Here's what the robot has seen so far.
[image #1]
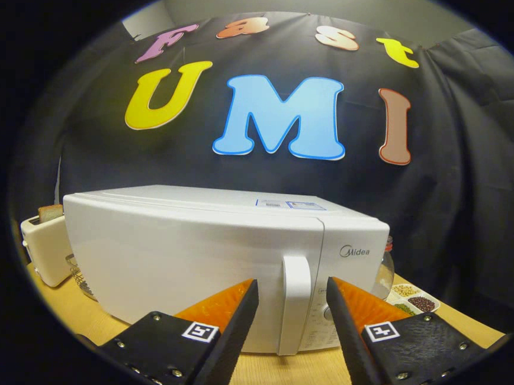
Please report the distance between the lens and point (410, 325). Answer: 4.5cm
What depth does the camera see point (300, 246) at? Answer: 14.1cm
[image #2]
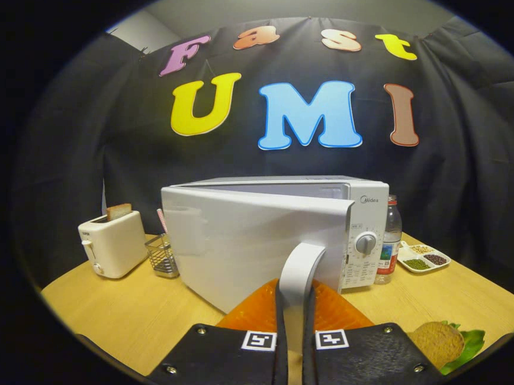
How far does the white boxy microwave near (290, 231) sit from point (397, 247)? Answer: 28.9cm
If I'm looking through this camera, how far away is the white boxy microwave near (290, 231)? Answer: 13.0cm
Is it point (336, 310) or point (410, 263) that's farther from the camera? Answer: point (410, 263)
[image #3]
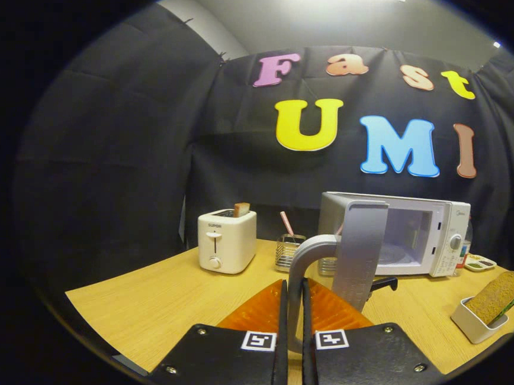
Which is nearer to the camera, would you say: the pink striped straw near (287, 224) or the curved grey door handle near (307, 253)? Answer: the curved grey door handle
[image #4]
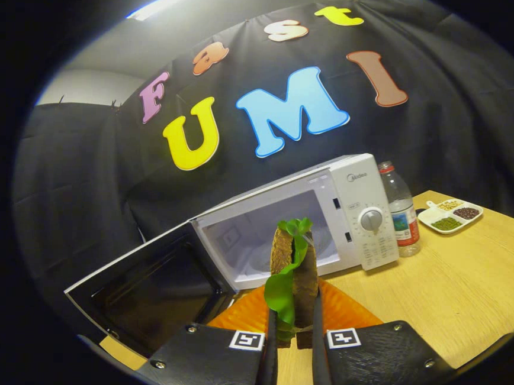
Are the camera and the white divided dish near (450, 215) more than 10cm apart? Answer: yes
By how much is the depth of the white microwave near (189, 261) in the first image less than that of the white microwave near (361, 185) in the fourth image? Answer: 11.3cm
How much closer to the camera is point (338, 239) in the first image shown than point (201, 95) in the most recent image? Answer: 60.3cm
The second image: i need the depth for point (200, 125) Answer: 67.2cm
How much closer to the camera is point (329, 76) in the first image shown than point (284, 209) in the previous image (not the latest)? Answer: 33.3cm
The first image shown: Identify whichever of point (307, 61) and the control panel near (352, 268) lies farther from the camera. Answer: point (307, 61)
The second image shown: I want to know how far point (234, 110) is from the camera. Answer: 64.3cm
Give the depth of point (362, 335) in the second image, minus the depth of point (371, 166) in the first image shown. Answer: -41.9cm
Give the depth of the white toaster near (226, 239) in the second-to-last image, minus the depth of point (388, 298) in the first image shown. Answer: 16.5cm
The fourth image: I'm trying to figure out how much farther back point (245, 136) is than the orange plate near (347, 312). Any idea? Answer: 60.1cm
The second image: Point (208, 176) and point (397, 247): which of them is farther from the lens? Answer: point (208, 176)
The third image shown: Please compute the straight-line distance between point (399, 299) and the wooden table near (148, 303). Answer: 52.7cm
